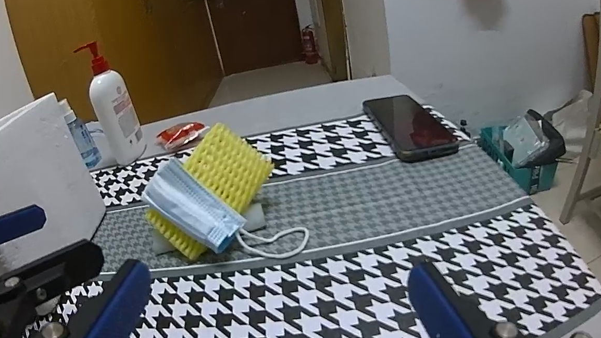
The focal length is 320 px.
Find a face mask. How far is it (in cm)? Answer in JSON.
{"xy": [174, 194], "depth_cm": 25.7}
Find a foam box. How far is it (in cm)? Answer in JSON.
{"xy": [24, 159], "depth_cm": 22.8}
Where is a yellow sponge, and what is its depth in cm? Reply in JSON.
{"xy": [224, 163], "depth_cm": 28.0}
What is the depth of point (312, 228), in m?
0.27
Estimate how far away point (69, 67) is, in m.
1.32
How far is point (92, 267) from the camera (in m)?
0.13
